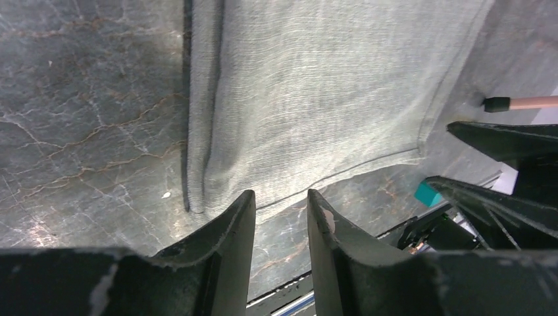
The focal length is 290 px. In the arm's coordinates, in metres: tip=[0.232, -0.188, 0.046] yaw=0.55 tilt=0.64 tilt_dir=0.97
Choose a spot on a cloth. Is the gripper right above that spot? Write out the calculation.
Cloth: pixel (324, 76)
Going straight down, the gripper lands at: (247, 161)
Gap right in the image ≈ 0.058 m
Gap up in the image ≈ 0.041 m
Image right, in the arm's axes = (cos(yaw), sin(yaw)) = (cos(0.55), sin(0.55)) = (0.853, 0.523)
Image up, in the arm's axes = (-sin(yaw), cos(yaw)) = (-0.523, 0.853)
Move = gap right × image right + gap up × image up = 0.058 × (0.853, 0.523) + 0.041 × (-0.523, 0.853) = (0.028, 0.065) m
Target = tip + move = (0.232, -0.188) + (0.028, 0.065) = (0.260, -0.123) m
Distance to move = √(0.028² + 0.065²) = 0.071 m
Lined up (within 0.02 m)? 0.071 ≥ 0.02, so no
